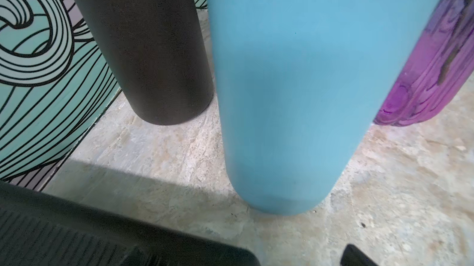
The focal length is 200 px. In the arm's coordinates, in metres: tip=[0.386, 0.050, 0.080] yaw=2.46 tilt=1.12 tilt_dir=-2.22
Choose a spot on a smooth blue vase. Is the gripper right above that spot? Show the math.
Smooth blue vase: pixel (317, 22)
Going straight down, the gripper lands at: (241, 255)
Offset right in the image: about 0.027 m
Offset up in the image: about 0.041 m
Image right, in the arm's axes = (cos(yaw), sin(yaw)) = (cos(2.46), sin(2.46)) = (-0.777, 0.630)
Image up, in the arm's axes = (-sin(yaw), cos(yaw)) = (-0.630, -0.777)
Move = offset right * image right + offset up * image up = 0.027 * (-0.777, 0.630) + 0.041 * (-0.630, -0.777) = (-0.047, -0.015) m
Target = tip + move = (0.386, 0.050) + (-0.047, -0.015) = (0.339, 0.035) m
Length of the move = sqrt((-0.047)^2 + (-0.015)^2) = 0.049 m
Lined up (within 0.02 m)? 0.049 >= 0.02, so no
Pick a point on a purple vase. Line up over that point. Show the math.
Purple vase: pixel (440, 75)
Going straight down, the gripper lands at: (241, 255)
Offset right in the image: about 0.173 m
Offset up in the image: about 0.128 m
Image right, in the arm's axes = (cos(yaw), sin(yaw)) = (cos(2.46), sin(2.46)) = (-0.777, 0.630)
Image up, in the arm's axes = (-sin(yaw), cos(yaw)) = (-0.630, -0.777)
Move = offset right * image right + offset up * image up = 0.173 * (-0.777, 0.630) + 0.128 * (-0.630, -0.777) = (-0.215, 0.010) m
Target = tip + move = (0.386, 0.050) + (-0.215, 0.010) = (0.171, 0.060) m
Length of the move = sqrt((-0.215)^2 + 0.010^2) = 0.215 m
Lined up already (within 0.02 m)? 0.215 >= 0.02, so no
